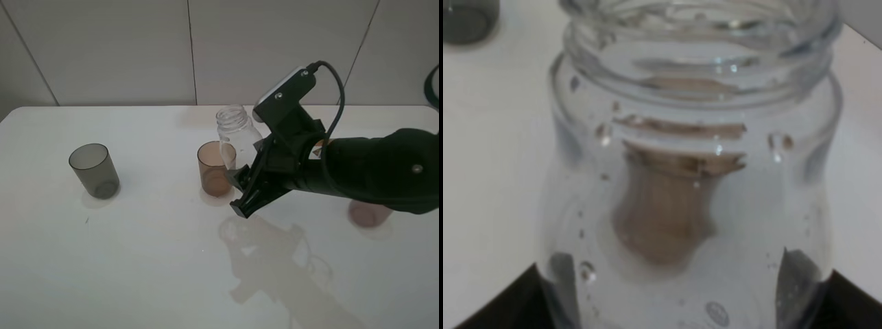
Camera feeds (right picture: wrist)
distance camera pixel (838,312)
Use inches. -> 3
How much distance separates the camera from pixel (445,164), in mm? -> 288
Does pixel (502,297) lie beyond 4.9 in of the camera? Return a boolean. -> False
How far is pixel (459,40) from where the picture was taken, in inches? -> 13
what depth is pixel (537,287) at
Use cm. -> 11
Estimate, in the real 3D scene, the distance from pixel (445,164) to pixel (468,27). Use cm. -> 12
